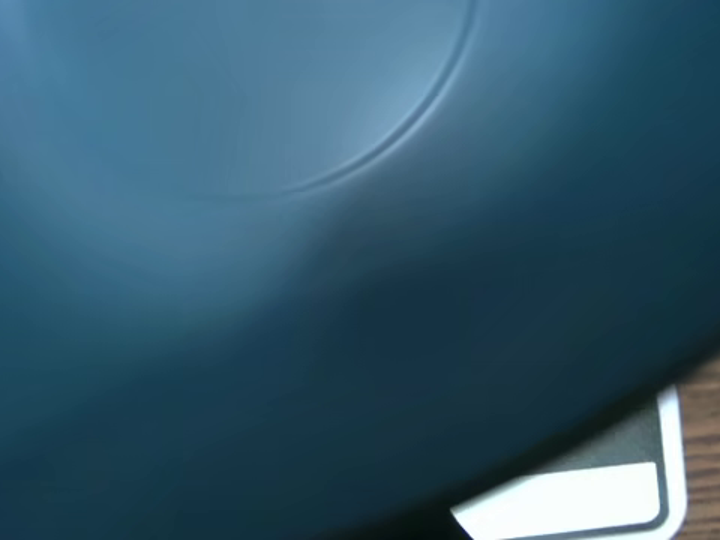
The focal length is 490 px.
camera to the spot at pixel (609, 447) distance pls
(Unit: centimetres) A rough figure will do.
About 11 cm
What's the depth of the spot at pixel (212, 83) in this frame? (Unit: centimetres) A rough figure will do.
About 11 cm
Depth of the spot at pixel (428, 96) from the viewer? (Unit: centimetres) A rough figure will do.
About 11 cm
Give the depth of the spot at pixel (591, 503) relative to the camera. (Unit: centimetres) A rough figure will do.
About 11 cm
